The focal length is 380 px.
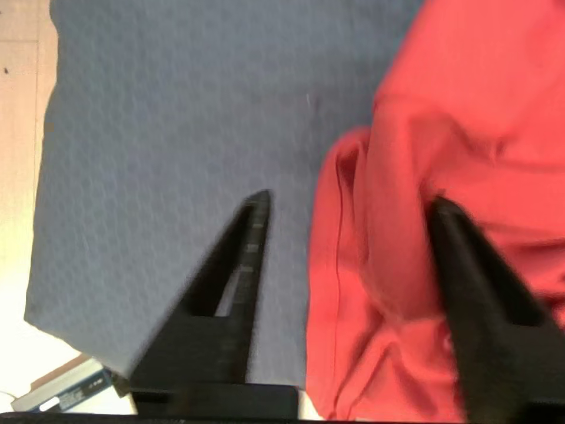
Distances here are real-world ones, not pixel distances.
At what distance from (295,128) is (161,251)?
0.084 m

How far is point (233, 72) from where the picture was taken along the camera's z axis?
166 mm

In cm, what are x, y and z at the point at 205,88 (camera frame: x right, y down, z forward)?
(-3.3, -5.3, 16.9)

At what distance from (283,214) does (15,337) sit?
36.89 inches

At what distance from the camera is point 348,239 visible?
0.502 ft

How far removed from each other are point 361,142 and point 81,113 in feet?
0.433

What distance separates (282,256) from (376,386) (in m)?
0.072

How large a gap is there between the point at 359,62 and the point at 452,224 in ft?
0.280

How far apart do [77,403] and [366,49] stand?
2.896 feet

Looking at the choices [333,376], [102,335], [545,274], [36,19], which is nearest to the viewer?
[545,274]

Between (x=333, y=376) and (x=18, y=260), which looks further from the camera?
(x=18, y=260)

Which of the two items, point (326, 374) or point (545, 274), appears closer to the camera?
point (545, 274)

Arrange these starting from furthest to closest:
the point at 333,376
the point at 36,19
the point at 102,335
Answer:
the point at 36,19 → the point at 102,335 → the point at 333,376

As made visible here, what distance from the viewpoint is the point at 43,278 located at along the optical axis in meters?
0.214

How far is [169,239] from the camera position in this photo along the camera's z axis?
0.589 ft

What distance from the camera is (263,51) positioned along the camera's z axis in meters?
0.164

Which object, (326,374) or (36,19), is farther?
(36,19)

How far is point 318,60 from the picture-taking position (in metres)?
0.160

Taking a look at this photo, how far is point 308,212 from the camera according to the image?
163mm

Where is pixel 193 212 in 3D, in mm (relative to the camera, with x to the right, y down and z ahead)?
(-39, 0, 174)

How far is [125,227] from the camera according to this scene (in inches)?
7.30

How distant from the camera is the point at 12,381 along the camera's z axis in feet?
2.831

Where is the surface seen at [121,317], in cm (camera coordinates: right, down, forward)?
(-8.3, 5.4, 20.4)
